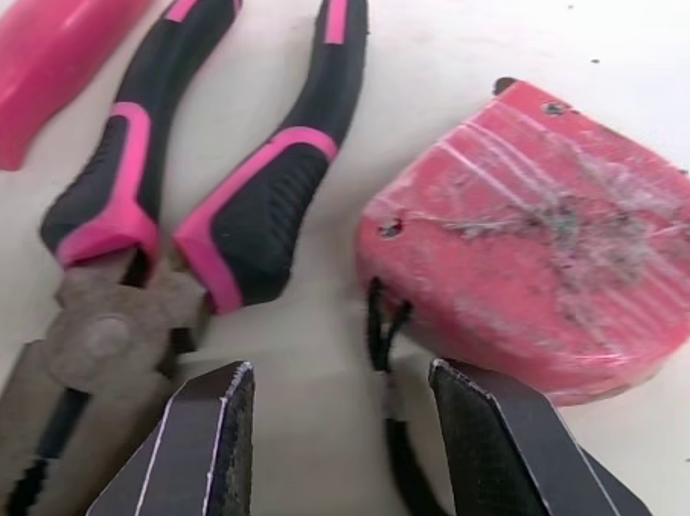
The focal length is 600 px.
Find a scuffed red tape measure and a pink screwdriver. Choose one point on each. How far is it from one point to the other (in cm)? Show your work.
Scuffed red tape measure: pixel (559, 258), depth ≈ 10.3 cm
Pink screwdriver: pixel (55, 37), depth ≈ 14.2 cm
Difference across the image ≈ 11.8 cm
Depth difference = 14.2 − 10.3 = 3.9 cm
Straight-line distance = √(difference across the image² + depth difference²) = √(11.8² + 3.9²) = 12.4 cm
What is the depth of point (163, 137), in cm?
13.1
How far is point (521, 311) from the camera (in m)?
0.098
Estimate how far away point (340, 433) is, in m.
0.104
